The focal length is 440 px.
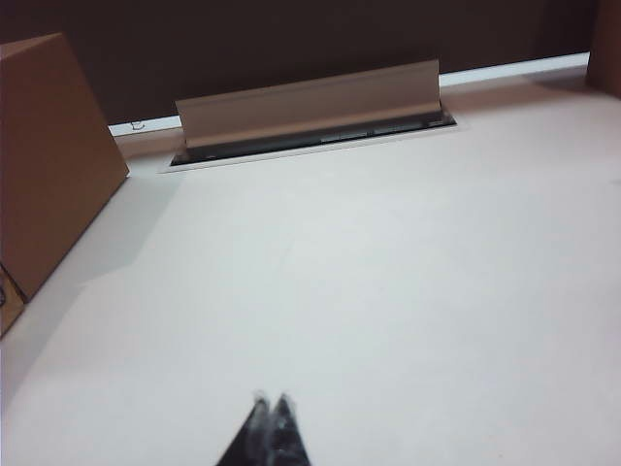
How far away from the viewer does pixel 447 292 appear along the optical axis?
322mm

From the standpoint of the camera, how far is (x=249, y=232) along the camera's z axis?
426 millimetres

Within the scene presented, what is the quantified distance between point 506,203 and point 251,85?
1.357 ft

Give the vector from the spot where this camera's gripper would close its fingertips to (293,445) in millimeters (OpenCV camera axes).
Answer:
(5, 2, -15)

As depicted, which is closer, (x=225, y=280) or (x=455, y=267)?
(x=455, y=267)

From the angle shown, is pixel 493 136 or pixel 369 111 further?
pixel 369 111

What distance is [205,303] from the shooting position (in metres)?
0.351

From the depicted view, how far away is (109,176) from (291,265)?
286 millimetres

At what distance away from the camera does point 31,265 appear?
388mm

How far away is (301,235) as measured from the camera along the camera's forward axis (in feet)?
1.342

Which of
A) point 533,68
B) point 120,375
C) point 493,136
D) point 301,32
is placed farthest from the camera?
point 533,68

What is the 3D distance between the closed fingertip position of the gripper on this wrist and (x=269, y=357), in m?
0.207

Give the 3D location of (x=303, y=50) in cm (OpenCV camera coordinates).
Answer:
(-1.8, -25.5, 62.4)

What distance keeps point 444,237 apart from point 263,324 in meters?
0.169

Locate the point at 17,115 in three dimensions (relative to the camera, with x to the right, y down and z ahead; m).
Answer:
(-0.266, -0.104, 0.395)

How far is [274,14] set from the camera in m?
0.595

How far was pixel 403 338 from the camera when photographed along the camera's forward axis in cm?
29.4

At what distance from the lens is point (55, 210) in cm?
42.7

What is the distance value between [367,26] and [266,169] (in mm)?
253

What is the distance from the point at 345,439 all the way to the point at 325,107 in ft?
1.596

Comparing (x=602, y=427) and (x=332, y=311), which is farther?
(x=332, y=311)

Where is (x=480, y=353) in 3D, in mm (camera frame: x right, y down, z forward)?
(102, 76, 275)

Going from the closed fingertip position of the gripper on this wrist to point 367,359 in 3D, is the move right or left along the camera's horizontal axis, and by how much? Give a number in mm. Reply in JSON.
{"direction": "right", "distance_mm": 42}

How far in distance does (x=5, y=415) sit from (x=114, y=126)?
20.61 inches

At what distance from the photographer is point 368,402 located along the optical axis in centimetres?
25.9

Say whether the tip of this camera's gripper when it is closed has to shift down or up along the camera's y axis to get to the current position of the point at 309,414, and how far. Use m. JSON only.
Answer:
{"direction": "down", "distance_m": 0.069}

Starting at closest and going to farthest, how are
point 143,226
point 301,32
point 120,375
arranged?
point 120,375 → point 143,226 → point 301,32
